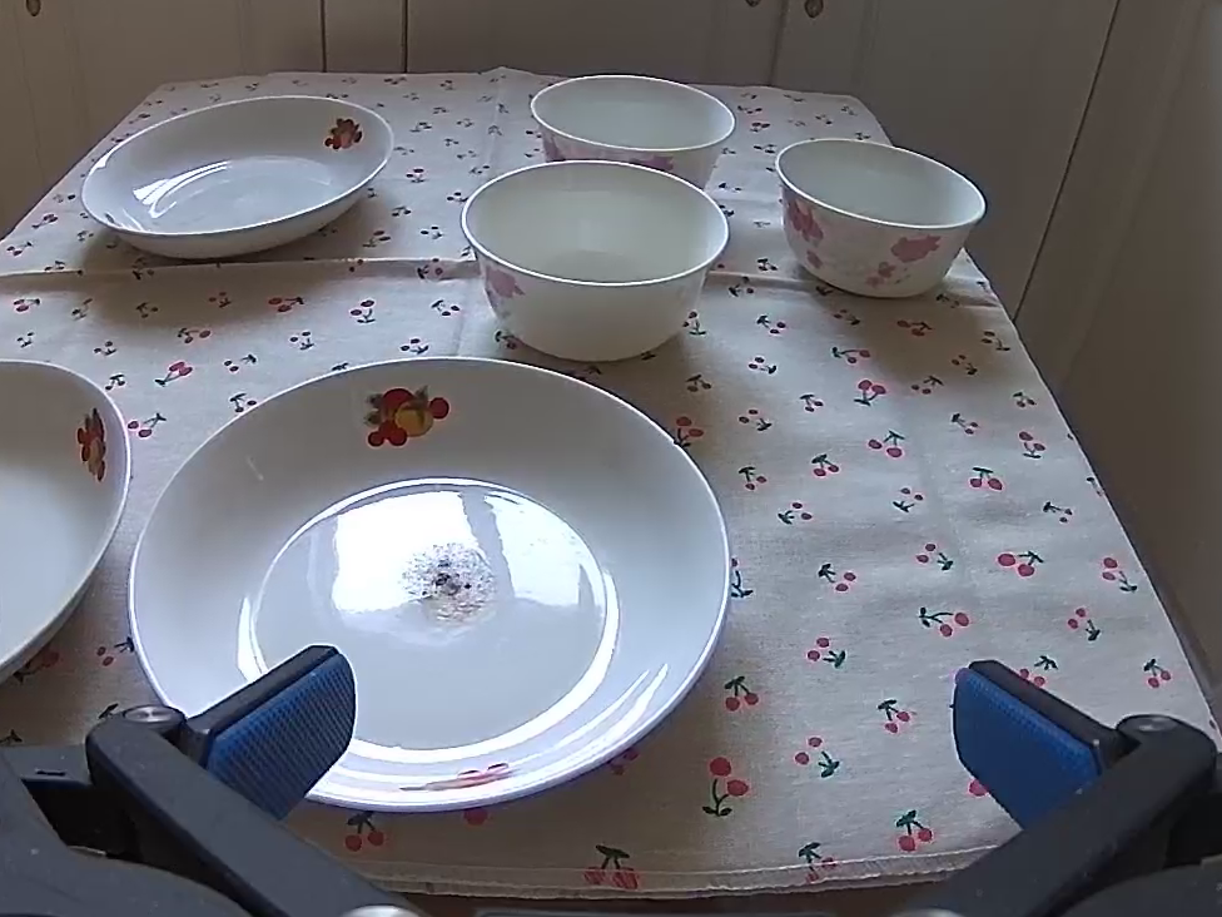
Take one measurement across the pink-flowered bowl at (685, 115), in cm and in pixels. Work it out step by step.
Physical size ≈ 11.1 cm
Edges: (532, 107), (727, 140)
Size in the image = √((727 - 532)² + (140 - 107)²) = 198 px
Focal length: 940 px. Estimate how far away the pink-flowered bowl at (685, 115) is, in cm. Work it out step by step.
Depth = focal length · physical size / size in the image = 940 · 11.1 / 198 = 52.7 cm
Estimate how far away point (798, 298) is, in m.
0.453
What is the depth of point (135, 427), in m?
0.342
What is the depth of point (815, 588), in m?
0.312
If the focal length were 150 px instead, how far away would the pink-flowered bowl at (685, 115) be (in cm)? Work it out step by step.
Depth = focal length · physical size / size in the image = 150 · 11.1 / 198 = 8.4 cm
